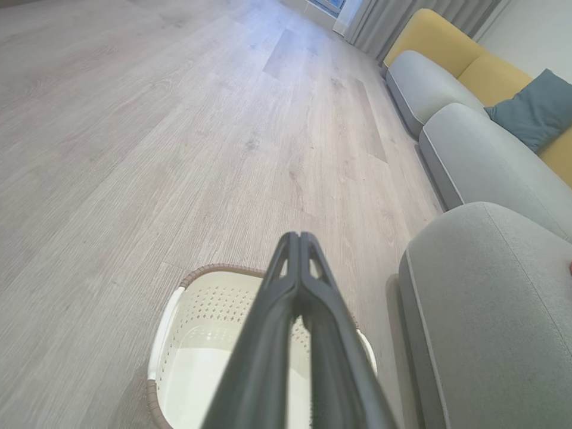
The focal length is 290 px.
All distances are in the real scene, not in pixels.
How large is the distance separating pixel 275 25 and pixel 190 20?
0.952m

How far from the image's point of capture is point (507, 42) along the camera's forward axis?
2.564 m

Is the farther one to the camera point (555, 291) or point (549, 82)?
point (549, 82)

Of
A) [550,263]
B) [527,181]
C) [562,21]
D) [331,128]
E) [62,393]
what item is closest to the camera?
[62,393]

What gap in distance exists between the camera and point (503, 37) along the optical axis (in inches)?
104.16

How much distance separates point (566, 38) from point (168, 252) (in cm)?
315.3

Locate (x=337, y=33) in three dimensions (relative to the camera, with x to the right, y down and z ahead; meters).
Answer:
(0.579, -2.066, 3.196)

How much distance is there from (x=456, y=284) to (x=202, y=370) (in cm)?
48.6

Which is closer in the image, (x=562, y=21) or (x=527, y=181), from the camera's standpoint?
(x=527, y=181)

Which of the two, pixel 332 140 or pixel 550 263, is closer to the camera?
pixel 550 263

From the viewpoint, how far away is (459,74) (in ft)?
8.187

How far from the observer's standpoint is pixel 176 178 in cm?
73.3

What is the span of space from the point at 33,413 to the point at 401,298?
2.305 feet

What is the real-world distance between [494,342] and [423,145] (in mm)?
1417

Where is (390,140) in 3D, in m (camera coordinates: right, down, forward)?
(0.598, -0.427, 1.627)

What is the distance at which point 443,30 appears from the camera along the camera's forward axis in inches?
92.49

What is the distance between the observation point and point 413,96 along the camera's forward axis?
1903mm

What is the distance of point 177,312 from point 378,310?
19.94 inches

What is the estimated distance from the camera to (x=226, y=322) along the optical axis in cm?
53.0

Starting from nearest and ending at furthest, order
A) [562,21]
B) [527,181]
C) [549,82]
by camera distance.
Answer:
[527,181] < [549,82] < [562,21]

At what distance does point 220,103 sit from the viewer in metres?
1.055

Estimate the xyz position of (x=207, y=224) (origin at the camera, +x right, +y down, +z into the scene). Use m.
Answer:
(-0.178, 0.023, 0.680)

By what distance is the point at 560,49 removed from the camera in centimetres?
201.1
